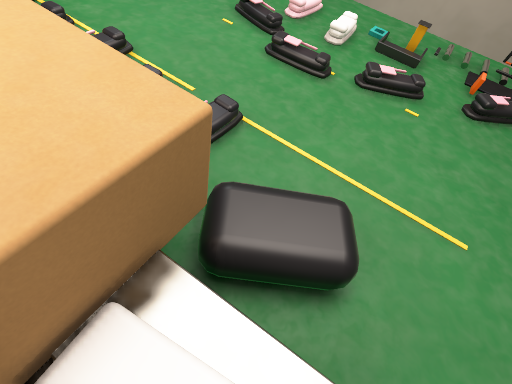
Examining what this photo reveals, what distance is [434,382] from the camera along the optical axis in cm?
55.3

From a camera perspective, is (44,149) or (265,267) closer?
(44,149)

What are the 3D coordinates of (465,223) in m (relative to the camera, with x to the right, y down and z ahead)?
(0.572, 0.086, 0.809)

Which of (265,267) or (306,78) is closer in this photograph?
(265,267)

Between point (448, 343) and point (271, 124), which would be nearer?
point (448, 343)

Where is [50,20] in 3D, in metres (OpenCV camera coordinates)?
(-0.289, -0.241, 0.416)

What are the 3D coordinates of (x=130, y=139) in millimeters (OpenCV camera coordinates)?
(-131, -55, 308)

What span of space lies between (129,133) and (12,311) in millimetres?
193

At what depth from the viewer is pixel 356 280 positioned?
25.66 inches

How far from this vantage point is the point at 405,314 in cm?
62.4

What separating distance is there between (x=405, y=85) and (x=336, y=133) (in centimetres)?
40.8

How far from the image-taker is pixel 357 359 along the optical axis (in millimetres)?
555

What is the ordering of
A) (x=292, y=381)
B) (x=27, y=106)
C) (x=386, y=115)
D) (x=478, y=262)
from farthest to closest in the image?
(x=386, y=115) > (x=478, y=262) > (x=292, y=381) > (x=27, y=106)

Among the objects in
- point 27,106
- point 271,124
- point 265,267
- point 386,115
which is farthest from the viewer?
point 386,115

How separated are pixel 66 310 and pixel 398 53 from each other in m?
1.486

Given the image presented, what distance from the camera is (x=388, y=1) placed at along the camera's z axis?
117.34 inches

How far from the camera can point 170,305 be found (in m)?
0.411

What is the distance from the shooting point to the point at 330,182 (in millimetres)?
816

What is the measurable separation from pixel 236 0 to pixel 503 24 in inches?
103.59

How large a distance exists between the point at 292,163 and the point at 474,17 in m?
3.051

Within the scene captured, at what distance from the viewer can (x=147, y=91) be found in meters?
0.359

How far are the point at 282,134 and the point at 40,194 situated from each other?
72.4 cm

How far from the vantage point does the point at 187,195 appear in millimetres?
439
